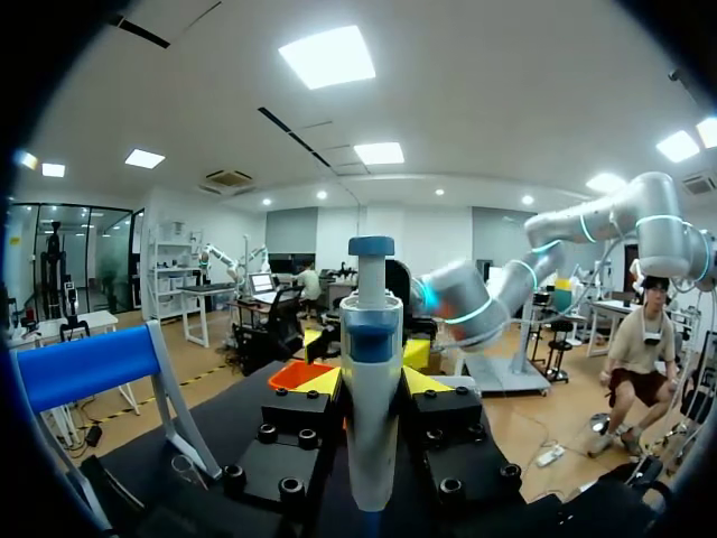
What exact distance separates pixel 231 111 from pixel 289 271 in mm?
4591

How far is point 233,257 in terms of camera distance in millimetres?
5067

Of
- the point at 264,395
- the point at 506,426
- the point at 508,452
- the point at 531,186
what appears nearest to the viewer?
the point at 264,395

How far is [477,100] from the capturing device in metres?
1.53

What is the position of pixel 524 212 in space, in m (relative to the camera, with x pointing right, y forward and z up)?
(3.700, 4.636, 1.625)

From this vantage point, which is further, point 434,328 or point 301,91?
point 301,91

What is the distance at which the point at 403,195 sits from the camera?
15.036ft

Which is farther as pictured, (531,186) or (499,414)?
(531,186)

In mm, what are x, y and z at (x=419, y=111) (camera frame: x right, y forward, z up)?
(492, 1882, 1672)

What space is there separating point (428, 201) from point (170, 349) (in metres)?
5.33

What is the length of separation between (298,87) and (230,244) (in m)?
4.47

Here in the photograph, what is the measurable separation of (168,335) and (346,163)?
380.0 cm

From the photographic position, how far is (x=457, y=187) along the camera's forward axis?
3.83 metres

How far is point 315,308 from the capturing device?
5012 mm

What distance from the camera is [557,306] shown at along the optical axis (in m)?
1.94

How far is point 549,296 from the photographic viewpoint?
119.96 inches

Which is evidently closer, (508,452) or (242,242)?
(508,452)

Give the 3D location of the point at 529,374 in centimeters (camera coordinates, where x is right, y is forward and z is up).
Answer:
(159.1, 184.4, -94.3)

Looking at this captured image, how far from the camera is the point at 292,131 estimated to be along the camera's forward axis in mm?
2236

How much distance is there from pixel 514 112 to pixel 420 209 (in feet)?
11.59

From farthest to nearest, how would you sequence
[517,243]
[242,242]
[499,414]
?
[242,242] → [517,243] → [499,414]

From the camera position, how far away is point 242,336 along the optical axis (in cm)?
166.7

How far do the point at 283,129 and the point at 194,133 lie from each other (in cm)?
112.3
